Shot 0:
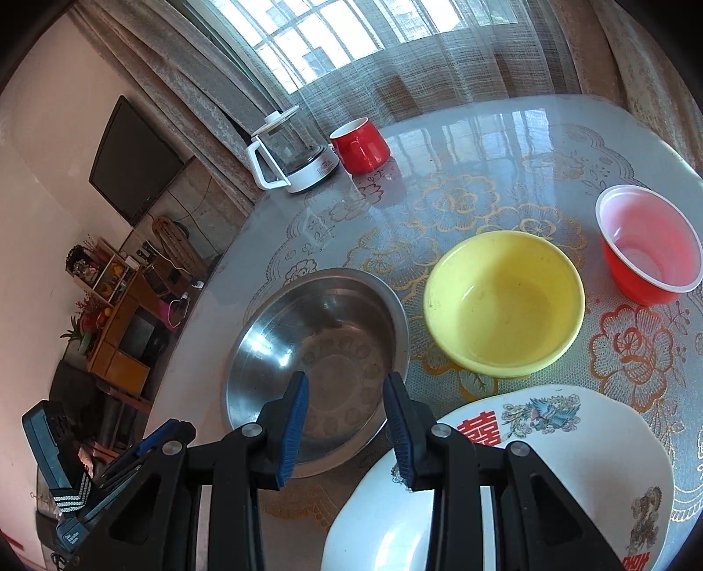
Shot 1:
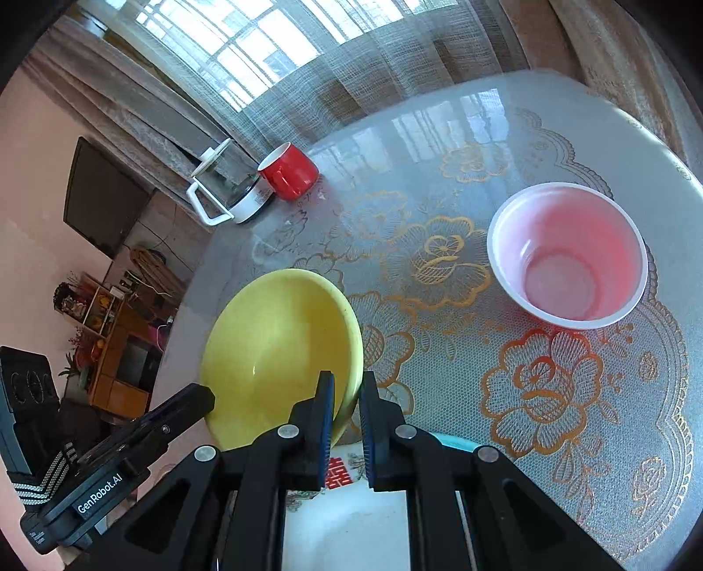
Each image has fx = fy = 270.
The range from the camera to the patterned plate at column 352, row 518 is 14 cm.
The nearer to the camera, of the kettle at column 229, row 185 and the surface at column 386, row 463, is the surface at column 386, row 463.
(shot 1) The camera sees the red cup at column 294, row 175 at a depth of 42 cm.
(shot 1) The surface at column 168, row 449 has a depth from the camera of 33 cm.
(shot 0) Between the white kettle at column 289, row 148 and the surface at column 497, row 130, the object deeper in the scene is the white kettle at column 289, row 148.
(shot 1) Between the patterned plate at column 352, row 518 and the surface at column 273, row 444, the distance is 13 cm.
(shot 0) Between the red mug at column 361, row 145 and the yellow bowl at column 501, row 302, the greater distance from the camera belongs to the red mug.
